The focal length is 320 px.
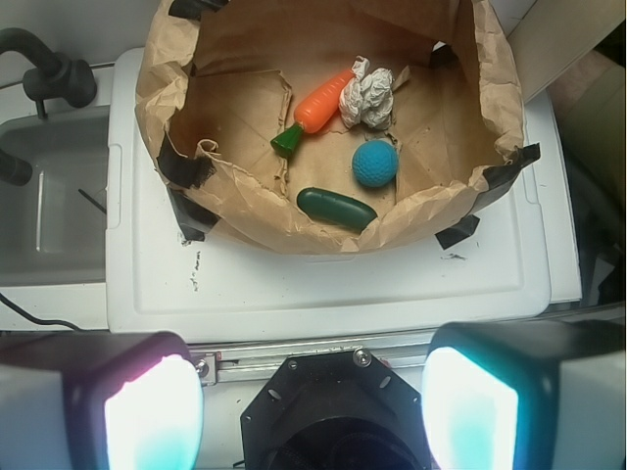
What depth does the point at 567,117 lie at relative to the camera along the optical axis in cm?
31.5

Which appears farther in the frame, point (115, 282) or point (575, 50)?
point (115, 282)

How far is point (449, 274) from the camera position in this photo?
0.29 metres

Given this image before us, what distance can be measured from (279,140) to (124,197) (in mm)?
161

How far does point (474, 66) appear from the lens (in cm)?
21.1

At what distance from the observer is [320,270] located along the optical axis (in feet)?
0.94

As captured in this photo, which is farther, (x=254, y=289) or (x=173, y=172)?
(x=254, y=289)

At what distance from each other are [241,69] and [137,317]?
0.26 m

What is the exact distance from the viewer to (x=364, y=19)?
26.9cm

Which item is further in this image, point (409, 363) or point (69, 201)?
point (69, 201)

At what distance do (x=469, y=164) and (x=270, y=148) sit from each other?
18.0 centimetres

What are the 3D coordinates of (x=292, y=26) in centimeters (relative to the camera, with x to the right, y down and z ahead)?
(-0.5, -19.1, 28.1)

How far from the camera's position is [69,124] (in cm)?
37.1

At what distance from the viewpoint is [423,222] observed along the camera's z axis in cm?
18.3

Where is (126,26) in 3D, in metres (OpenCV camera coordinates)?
(-0.173, -0.216, 0.307)

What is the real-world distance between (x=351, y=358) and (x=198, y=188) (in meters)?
0.18

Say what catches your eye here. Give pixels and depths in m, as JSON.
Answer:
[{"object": "paper ball", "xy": [368, 96], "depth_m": 0.263}, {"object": "orange toy carrot", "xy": [318, 108], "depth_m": 0.280}, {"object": "white platform", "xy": [324, 278], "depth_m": 0.287}, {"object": "grey sink", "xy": [49, 206], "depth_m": 0.411}, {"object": "brown paper bag", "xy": [245, 206], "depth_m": 0.174}, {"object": "blue ball", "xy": [375, 163], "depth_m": 0.269}]

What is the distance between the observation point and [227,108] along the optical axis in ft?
0.99
